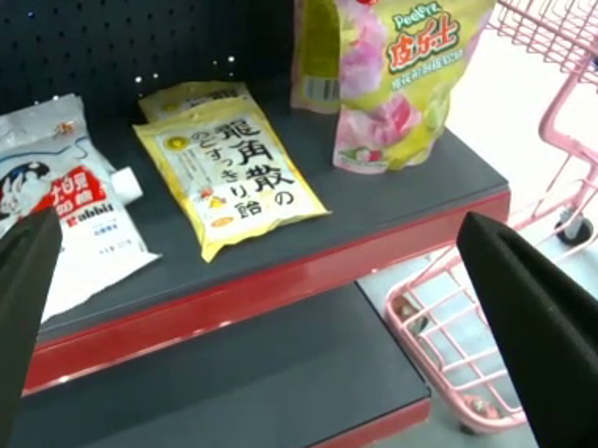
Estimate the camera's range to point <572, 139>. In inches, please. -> 38.3 inches
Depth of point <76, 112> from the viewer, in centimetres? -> 49.8 centimetres
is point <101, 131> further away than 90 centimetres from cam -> No
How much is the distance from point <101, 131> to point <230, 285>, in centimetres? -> 25.2 centimetres
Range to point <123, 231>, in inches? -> 17.2 inches
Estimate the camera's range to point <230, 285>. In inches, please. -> 17.9 inches
